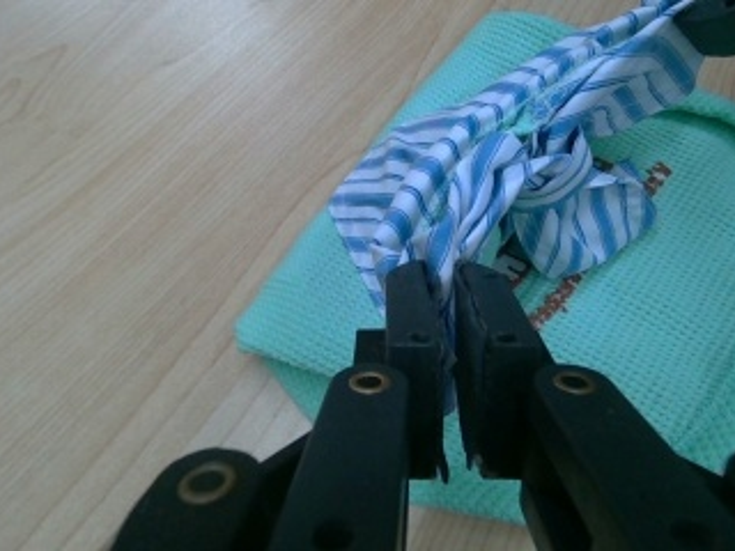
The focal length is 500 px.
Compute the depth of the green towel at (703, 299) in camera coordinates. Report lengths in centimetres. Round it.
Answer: 16 cm from the camera.
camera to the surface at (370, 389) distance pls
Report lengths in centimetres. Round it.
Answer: Looks like 7 cm.
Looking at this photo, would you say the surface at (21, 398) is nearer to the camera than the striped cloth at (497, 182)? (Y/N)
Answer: N
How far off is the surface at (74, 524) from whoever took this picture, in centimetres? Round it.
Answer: I'd say 15 cm.
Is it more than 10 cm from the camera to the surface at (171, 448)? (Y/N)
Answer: Y
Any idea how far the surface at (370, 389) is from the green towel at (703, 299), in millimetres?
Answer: Just about 139 mm.
